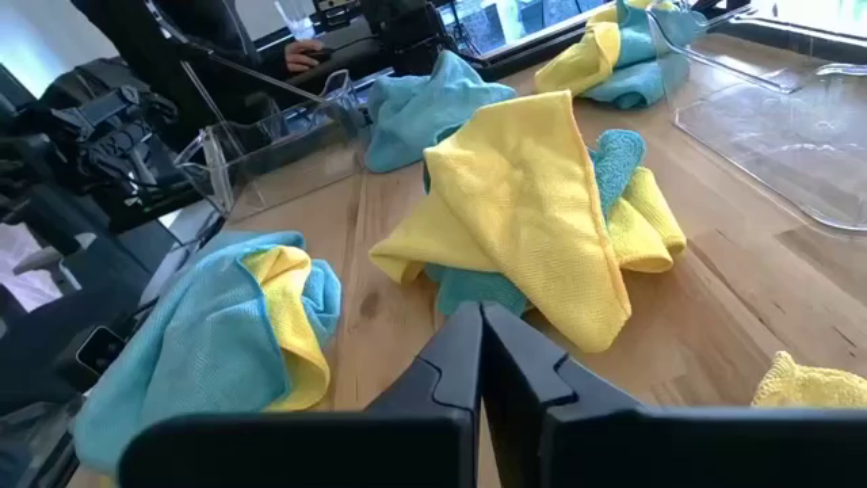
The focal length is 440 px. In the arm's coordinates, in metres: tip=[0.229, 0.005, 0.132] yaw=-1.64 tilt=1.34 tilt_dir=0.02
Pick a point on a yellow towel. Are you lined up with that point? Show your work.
Yellow towel: at (507, 217)
Spot straight below the gripper: below the image
Offset right in the image ≈ 0.003 m
Offset up in the image ≈ 0.171 m
Image right, in the arm's axes = (cos(yaw), sin(yaw)) = (cos(-1.64), sin(-1.64)) = (-0.069, -0.998)
Image up, in the arm's axes = (-sin(yaw), cos(yaw)) = (0.998, -0.069)
Move = offset right × image right + offset up × image up = 0.003 × (-0.069, -0.998) + 0.171 × (0.998, -0.069) = (0.170, -0.015) m
New position = tip + move = (0.229, 0.005) + (0.170, -0.015) = (0.399, -0.010) m
Length of the move = √(0.170² + (-0.015)²) = 0.171 m
Lined up (within 0.02 m)? 0.171 ≥ 0.02, so no
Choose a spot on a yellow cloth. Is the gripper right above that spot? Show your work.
Yellow cloth: at (795, 385)
Spot straight below the gripper: below the image
Offset right in the image ≈ 0.104 m
Offset up in the image ≈ 0.041 m
Image right, in the arm's axes = (cos(yaw), sin(yaw)) = (cos(-1.64), sin(-1.64)) = (-0.069, -0.998)
Image up, in the arm's axes = (-sin(yaw), cos(yaw)) = (0.998, -0.069)
Move = offset right × image right + offset up × image up = 0.104 × (-0.069, -0.998) + 0.041 × (0.998, -0.069) = (0.034, -0.107) m
New position = tip + move = (0.229, 0.005) + (0.034, -0.107) = (0.263, -0.102) m
Length of the move = √(0.034² + (-0.107)²) = 0.112 m
Lined up (within 0.02 m)? 0.112 ≥ 0.02, so no
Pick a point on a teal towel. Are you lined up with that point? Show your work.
Teal towel: at (199, 361)
Spot straight below the gripper: below the image
Offset right in the image ≈ -0.212 m
Offset up in the image ≈ 0.112 m
Image right, in the arm's axes = (cos(yaw), sin(yaw)) = (cos(-1.64), sin(-1.64)) = (-0.069, -0.998)
Image up, in the arm's axes = (-sin(yaw), cos(yaw)) = (0.998, -0.069)
Move = offset right × image right + offset up × image up = -0.212 × (-0.069, -0.998) + 0.112 × (0.998, -0.069) = (0.126, 0.204) m
New position = tip + move = (0.229, 0.005) + (0.126, 0.204) = (0.355, 0.209) m
Length of the move = √(0.126² + 0.204²) = 0.240 m
Lined up (within 0.02 m)? 0.240 ≥ 0.02, so no
